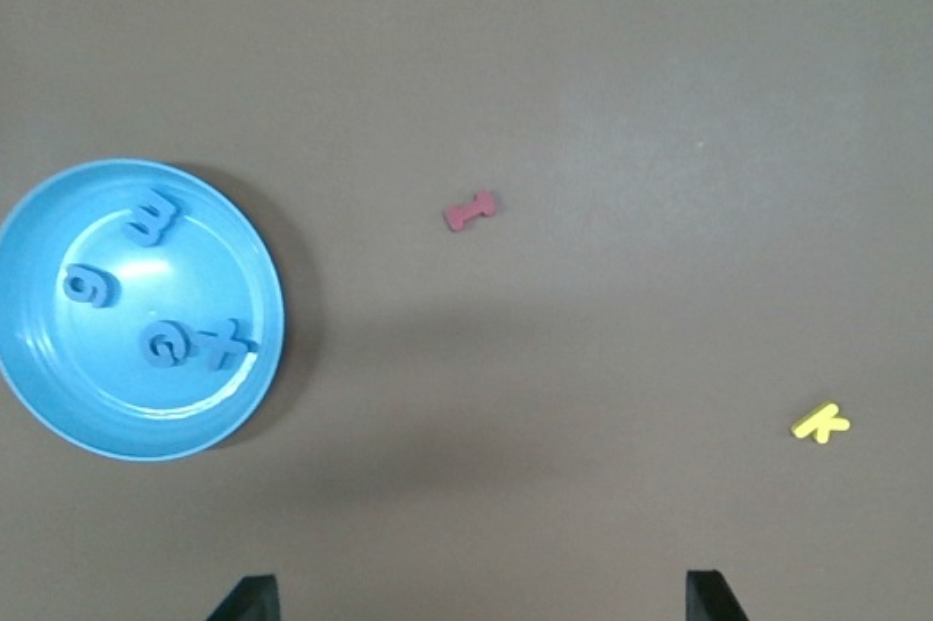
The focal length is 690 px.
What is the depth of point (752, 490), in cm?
47.5
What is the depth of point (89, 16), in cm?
44.5
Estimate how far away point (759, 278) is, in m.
0.46
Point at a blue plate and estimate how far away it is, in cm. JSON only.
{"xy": [137, 315], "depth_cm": 46.4}
